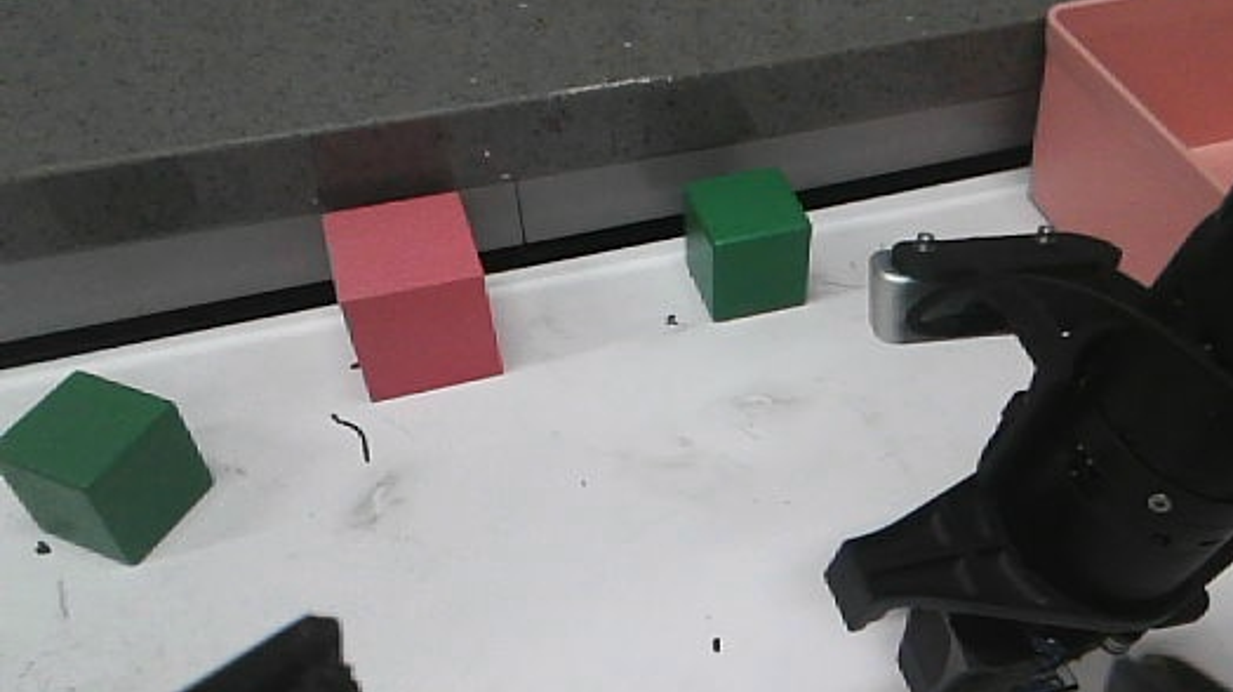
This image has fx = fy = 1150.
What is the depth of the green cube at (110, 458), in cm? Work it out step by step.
Actual size: about 7.1 cm
Opposite edges: (44, 525), (168, 400)
Apparent size = sqrt((168 - 44)^2 + (525 - 400)^2) = 176 px
Distance = focal length * actual size / apparent size = 1150 * 7.1 / 176 = 46.4 cm
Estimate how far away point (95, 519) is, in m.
0.43
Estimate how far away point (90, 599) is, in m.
0.45
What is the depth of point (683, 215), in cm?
60.6
